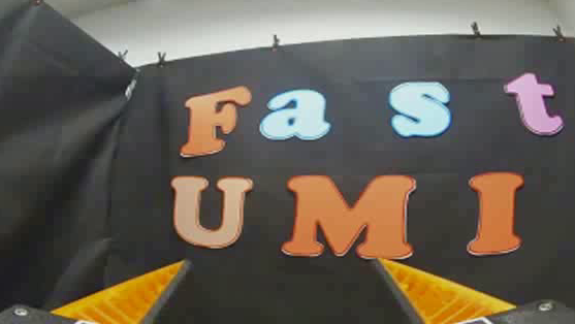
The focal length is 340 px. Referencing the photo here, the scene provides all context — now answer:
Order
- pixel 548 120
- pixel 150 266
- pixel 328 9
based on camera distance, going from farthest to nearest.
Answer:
1. pixel 328 9
2. pixel 150 266
3. pixel 548 120

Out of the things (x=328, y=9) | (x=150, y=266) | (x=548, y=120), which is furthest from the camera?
(x=328, y=9)

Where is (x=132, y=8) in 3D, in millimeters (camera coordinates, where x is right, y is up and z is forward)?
(-1243, 1394, 2241)

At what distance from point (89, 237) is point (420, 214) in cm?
111.2

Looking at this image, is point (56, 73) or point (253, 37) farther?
point (253, 37)

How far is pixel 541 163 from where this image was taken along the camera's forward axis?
2.492 ft

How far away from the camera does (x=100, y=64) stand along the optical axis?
1084mm

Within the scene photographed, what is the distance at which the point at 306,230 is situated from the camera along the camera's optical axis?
2.997ft

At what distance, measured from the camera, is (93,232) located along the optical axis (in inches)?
42.45

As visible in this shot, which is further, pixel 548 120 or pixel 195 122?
pixel 195 122

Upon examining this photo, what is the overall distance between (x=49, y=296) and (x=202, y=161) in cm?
80.7

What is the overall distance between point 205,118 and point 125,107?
404mm

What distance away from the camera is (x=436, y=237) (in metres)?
0.805

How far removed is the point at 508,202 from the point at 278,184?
0.655m

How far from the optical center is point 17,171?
0.791 m

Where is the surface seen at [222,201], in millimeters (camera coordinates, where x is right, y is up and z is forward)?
(-197, -140, 1011)

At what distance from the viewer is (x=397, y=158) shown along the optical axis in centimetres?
89.0

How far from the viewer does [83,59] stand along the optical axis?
1002 millimetres

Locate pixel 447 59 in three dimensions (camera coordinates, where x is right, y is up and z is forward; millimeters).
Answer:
(495, 358, 915)

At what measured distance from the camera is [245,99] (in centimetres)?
107.8

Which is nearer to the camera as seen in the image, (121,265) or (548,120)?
(548,120)

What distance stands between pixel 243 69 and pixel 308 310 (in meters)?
0.900

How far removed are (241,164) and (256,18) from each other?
1418 mm
